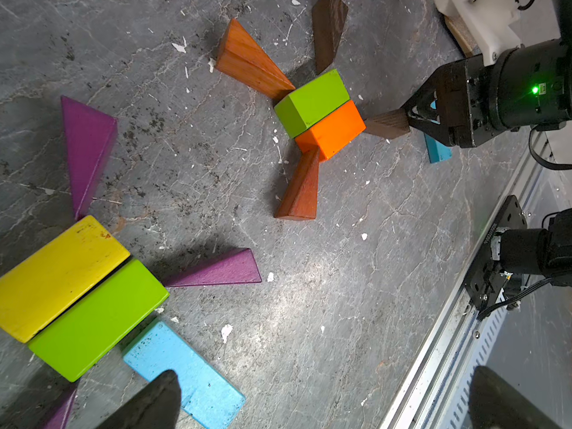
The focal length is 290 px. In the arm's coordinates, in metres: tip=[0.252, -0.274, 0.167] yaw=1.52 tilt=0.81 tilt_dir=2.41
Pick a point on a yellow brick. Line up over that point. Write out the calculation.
Yellow brick: pixel (48, 277)
Spot straight below the gripper: (213, 319)
Gap right in the image ≈ -0.090 m
Gap up in the image ≈ 0.032 m
Image right, in the arm's axes = (cos(yaw), sin(yaw)) = (cos(1.52), sin(1.52)) = (0.051, 0.999)
Image up, in the arm's axes = (-sin(yaw), cos(yaw)) = (-0.999, 0.051)
Move = gap right × image right + gap up × image up = -0.090 × (0.051, 0.999) + 0.032 × (-0.999, 0.051) = (-0.037, -0.088) m
Goal = tip + move = (0.252, -0.274) + (-0.037, -0.088) = (0.215, -0.362) m
Length of the move = √((-0.037)² + (-0.088)²) = 0.095 m
Lined up to begin with (within 0.02 m)? 0.095 ≥ 0.02, so no
